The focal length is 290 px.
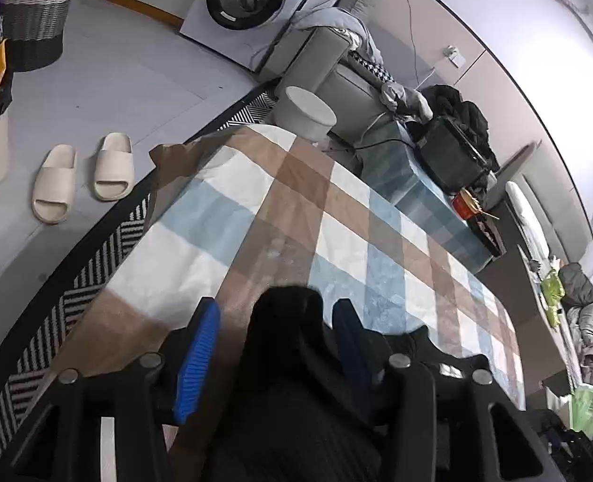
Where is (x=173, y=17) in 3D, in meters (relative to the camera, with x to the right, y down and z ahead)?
(-0.970, -1.815, 1.675)

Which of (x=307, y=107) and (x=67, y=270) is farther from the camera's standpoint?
(x=307, y=107)

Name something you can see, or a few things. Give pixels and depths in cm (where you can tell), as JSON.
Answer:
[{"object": "striped rug", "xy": [63, 311], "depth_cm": 50.3}, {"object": "woven basket", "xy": [36, 13]}, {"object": "black garment", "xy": [289, 405], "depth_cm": 17.1}]

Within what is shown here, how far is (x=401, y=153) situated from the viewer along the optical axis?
1.258 metres

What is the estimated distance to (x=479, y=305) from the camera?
0.505m

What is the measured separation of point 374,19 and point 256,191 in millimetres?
2409

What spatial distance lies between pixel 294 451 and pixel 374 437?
0.075 meters

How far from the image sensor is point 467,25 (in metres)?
1.671

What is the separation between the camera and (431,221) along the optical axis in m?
1.185

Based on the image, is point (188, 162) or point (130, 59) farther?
point (130, 59)

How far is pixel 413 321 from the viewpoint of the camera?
1.140 ft

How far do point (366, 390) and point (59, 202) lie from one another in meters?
0.855

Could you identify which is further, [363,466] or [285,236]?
[285,236]

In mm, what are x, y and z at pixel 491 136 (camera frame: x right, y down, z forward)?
(2038, -1049, 2364)

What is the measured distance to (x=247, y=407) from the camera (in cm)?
16.0

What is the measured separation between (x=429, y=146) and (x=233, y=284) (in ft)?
4.269

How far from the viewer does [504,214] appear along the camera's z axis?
8.015ft

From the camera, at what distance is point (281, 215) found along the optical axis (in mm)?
313
